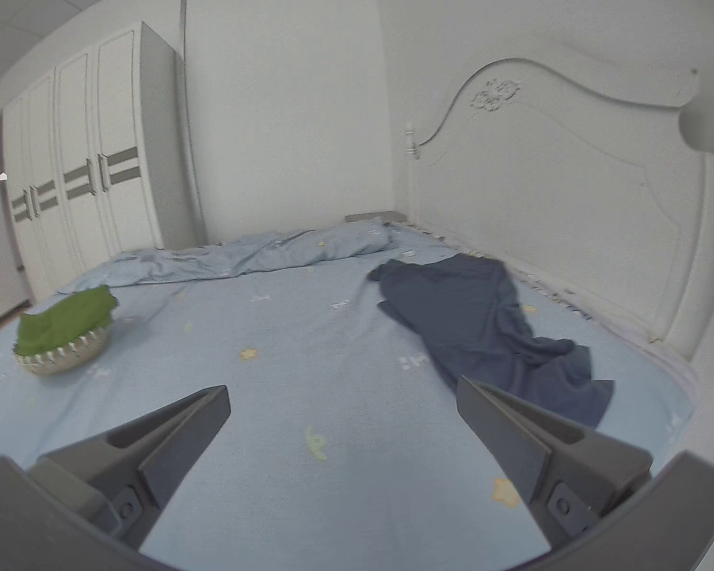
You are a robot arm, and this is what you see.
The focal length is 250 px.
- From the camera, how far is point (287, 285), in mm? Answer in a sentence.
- It's 721 millimeters away.
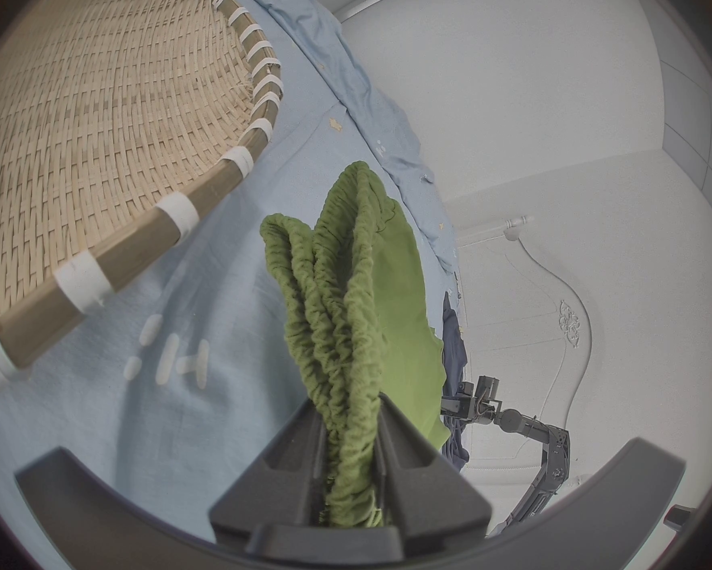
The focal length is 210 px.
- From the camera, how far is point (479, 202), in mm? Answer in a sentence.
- It's 1447 millimeters away.
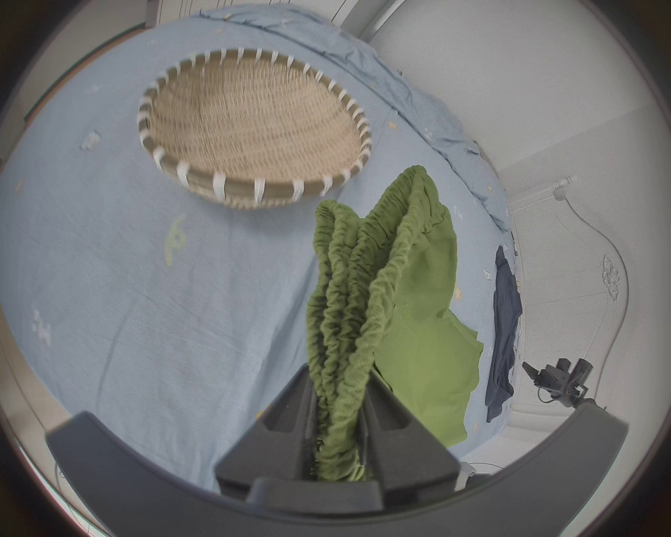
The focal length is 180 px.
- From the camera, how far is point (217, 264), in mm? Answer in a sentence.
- It's 162 millimeters away.
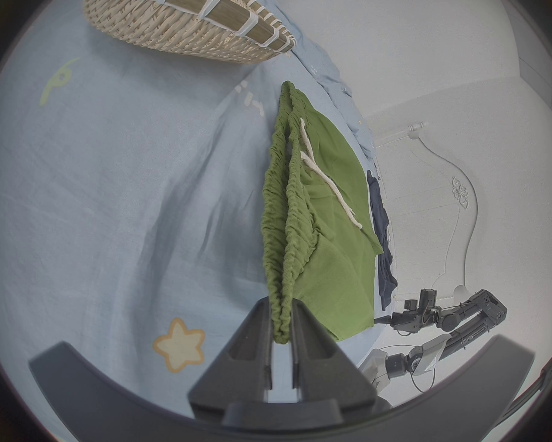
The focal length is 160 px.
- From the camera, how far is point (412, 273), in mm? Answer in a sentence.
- It's 706 millimeters away.
